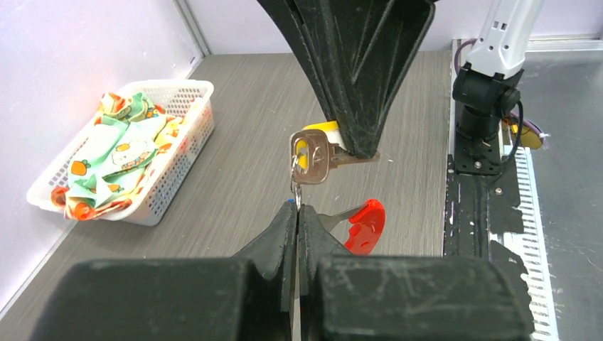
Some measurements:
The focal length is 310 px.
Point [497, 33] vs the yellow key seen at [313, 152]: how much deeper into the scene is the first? 0.266 m.
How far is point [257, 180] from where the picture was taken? 0.609 m.
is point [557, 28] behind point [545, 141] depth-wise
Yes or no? Yes.
